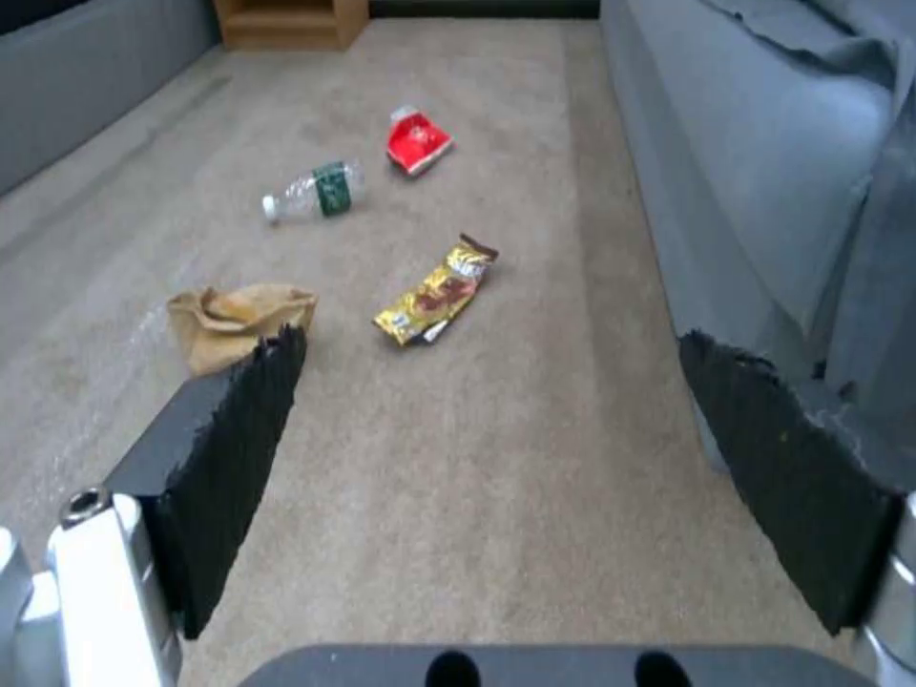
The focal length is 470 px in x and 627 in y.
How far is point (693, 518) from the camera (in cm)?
46.6
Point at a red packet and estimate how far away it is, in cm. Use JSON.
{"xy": [418, 141], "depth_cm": 94.2}
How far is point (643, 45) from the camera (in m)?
0.786
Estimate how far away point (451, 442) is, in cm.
53.3
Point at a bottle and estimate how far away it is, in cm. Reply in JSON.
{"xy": [332, 187], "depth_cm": 82.0}
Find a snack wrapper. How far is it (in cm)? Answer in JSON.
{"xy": [425, 311], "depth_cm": 65.5}
